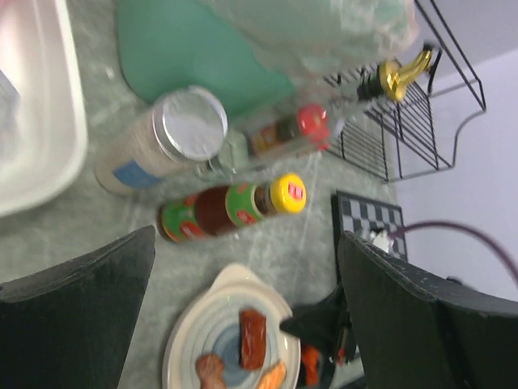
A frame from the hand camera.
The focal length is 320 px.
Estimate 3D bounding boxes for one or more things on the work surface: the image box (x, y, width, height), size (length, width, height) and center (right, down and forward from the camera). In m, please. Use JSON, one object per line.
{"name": "metal can", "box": [94, 87, 133, 108], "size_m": [0.064, 0.055, 0.151], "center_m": [-0.102, -0.042, 0.299]}
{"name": "brown sauce bottle", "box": [157, 173, 149, 69], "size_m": [0.044, 0.035, 0.191], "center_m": [-0.043, 0.018, 0.314]}

